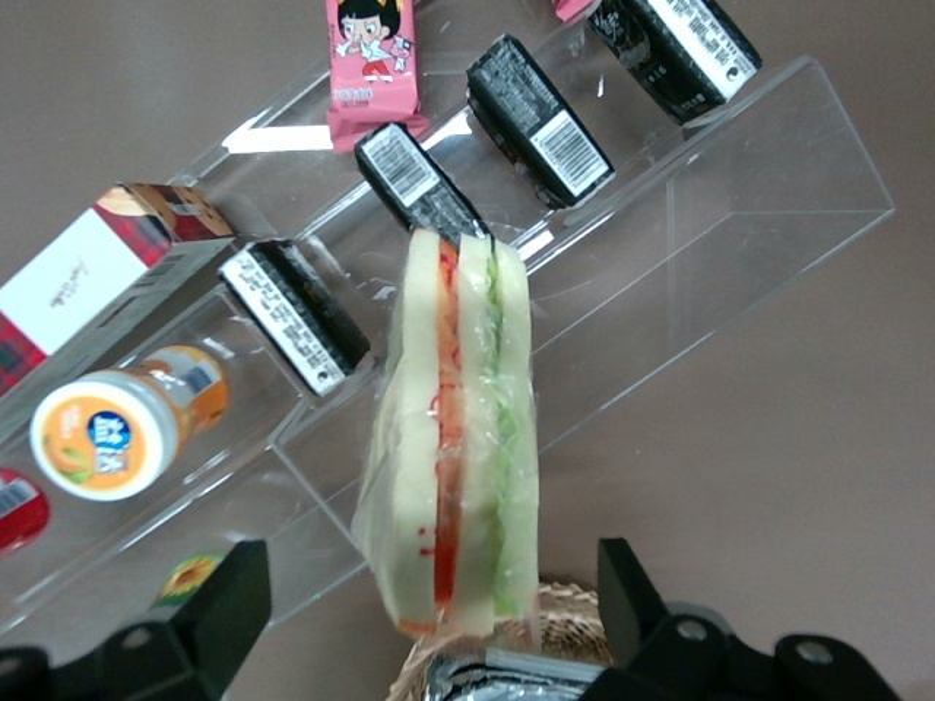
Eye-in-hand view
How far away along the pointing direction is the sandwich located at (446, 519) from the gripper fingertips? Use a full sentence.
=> Measured along the approach axis, the fingertips are short of the sandwich located at (446, 519) by 0.7 inches.
